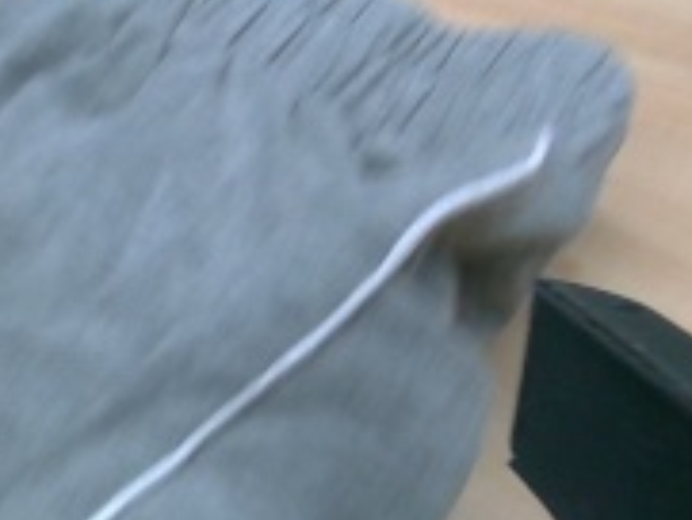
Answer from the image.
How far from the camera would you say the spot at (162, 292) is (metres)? 0.16 metres
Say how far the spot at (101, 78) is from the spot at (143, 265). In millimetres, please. 62 millimetres
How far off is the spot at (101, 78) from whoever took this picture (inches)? 8 inches
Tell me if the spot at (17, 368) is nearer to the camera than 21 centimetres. yes
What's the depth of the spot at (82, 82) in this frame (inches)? 8 inches
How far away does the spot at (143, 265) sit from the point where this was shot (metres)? 0.17 metres
